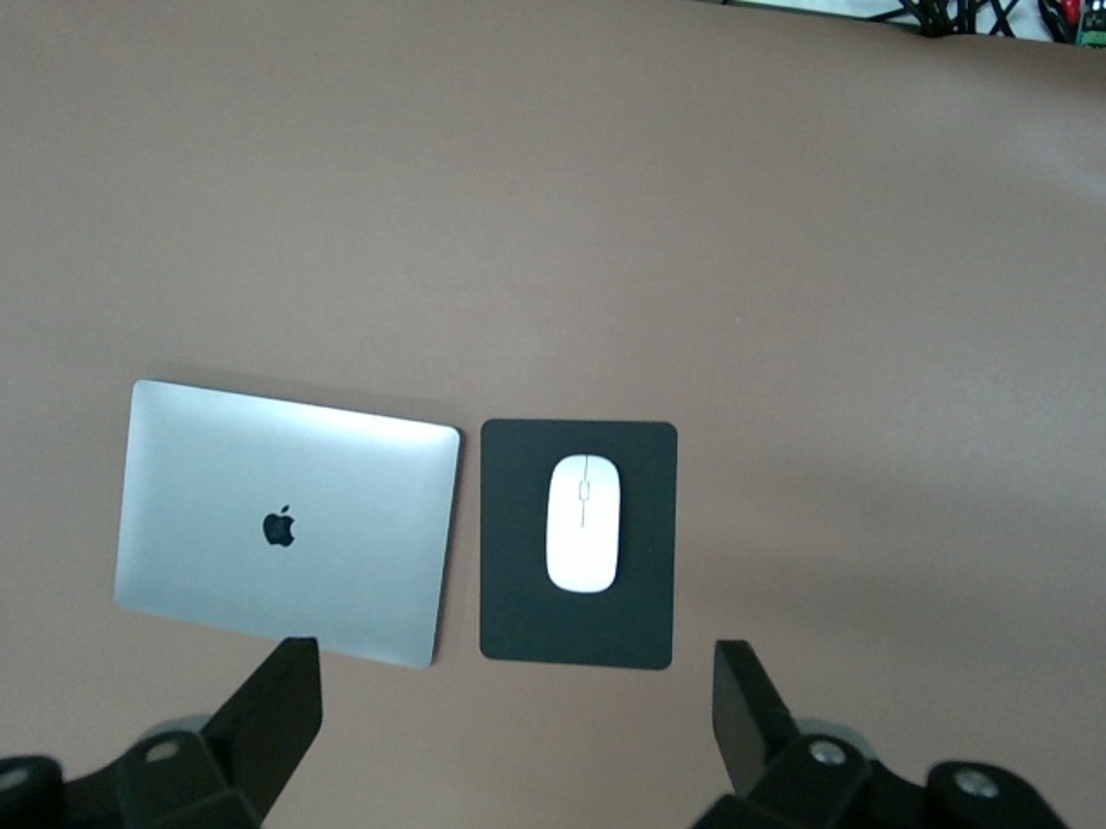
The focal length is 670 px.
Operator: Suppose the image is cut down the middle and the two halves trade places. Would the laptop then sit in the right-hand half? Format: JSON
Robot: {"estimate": "yes"}
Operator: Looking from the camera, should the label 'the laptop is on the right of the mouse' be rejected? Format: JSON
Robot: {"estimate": "yes"}
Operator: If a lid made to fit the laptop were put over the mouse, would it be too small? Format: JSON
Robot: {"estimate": "no"}
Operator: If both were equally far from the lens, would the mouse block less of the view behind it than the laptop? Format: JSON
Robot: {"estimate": "yes"}
